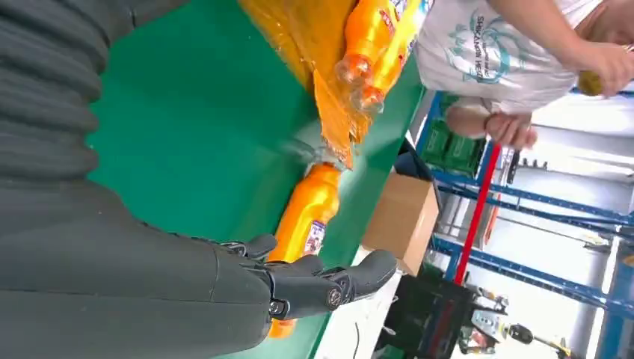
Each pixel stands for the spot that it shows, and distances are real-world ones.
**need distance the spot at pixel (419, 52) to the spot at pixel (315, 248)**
60.6 cm

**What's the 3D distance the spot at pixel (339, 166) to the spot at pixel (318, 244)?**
13.2 cm

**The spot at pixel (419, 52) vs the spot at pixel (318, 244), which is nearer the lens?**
The spot at pixel (318, 244)

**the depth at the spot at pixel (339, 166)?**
53.7 cm

